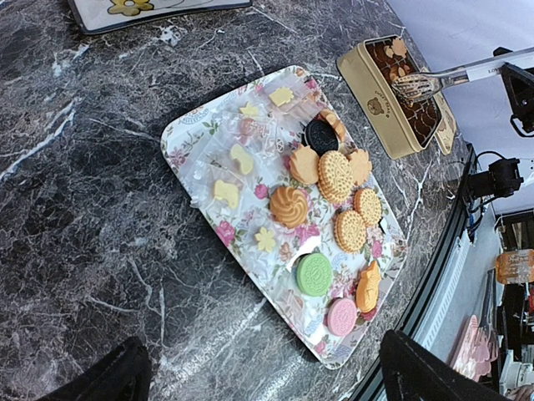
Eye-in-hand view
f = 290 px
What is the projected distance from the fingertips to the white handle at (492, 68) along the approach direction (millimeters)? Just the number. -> 230
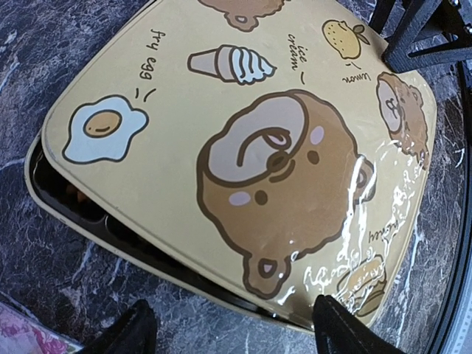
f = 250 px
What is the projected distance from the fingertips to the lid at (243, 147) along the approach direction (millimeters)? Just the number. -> 34
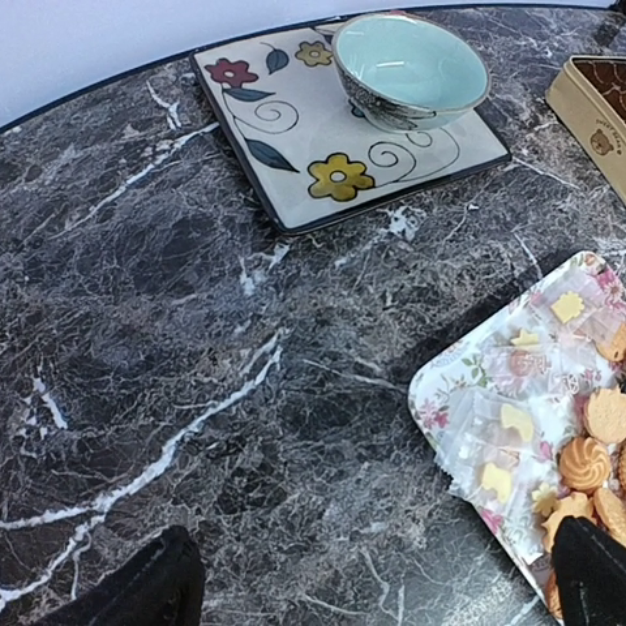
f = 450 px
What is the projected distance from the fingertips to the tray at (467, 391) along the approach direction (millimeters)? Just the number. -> 165
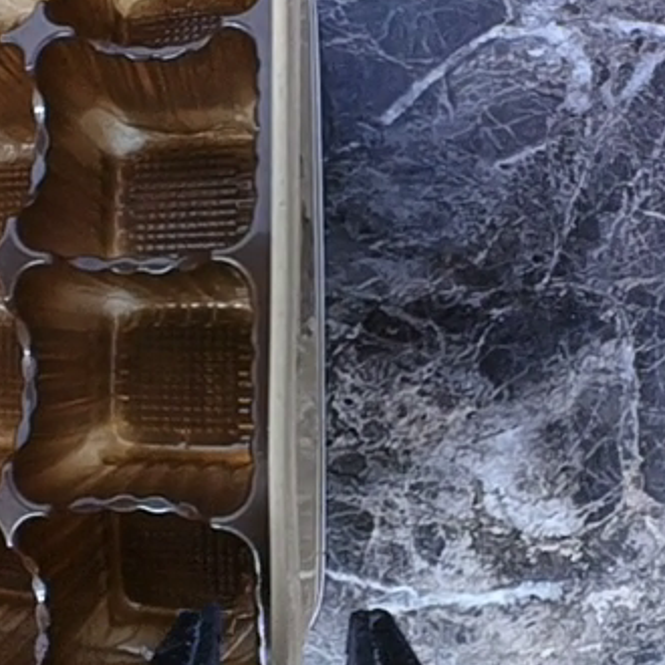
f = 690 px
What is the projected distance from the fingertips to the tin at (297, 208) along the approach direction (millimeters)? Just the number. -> 40
